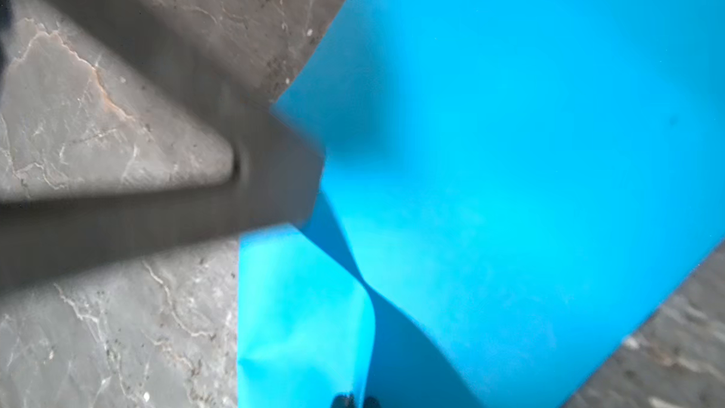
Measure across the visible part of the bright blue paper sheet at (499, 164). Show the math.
True span ≈ 9.9 cm
Edges: (341, 10), (651, 312)
Span in pixels = √((651 - 341)² + (312 - 10)²) = 433 px
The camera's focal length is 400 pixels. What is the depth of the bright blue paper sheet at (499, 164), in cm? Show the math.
Distance = focal length × true span / span in pixels = 400 × 9.9 / 433 = 9.1 cm
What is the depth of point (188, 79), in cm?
6.2
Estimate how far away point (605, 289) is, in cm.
8.0
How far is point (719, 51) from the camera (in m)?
0.077
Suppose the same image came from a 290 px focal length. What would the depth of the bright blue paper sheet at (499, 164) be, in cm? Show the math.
Distance = focal length × true span / span in pixels = 290 × 9.9 / 433 = 6.6 cm
